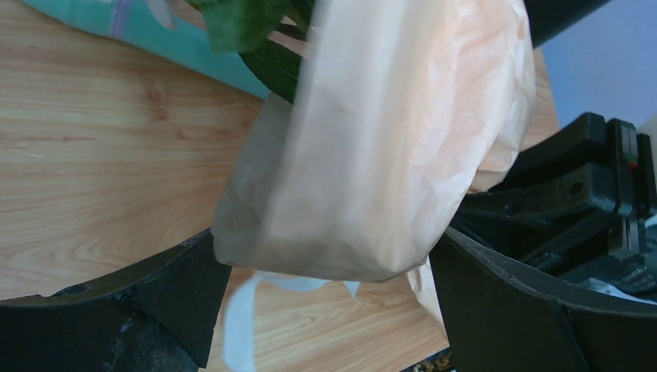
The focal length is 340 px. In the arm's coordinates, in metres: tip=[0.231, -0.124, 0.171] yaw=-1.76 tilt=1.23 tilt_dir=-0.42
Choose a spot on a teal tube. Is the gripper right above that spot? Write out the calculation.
Teal tube: pixel (179, 44)
Going straight down, the gripper lands at: (331, 228)
Gap right in the image ≈ -0.062 m
Gap up in the image ≈ 0.159 m
Image right, in the arm's axes = (cos(yaw), sin(yaw)) = (cos(-1.76), sin(-1.76)) = (-0.188, -0.982)
Image up, in the arm's axes = (-sin(yaw), cos(yaw)) = (0.982, -0.188)
Move = gap right × image right + gap up × image up = -0.062 × (-0.188, -0.982) + 0.159 × (0.982, -0.188) = (0.168, 0.031) m
Target = tip + move = (0.231, -0.124) + (0.168, 0.031) = (0.399, -0.093) m
Length of the move = √(0.168² + 0.031²) = 0.171 m
Lined up (within 0.02 m)? 0.171 ≥ 0.02, so no
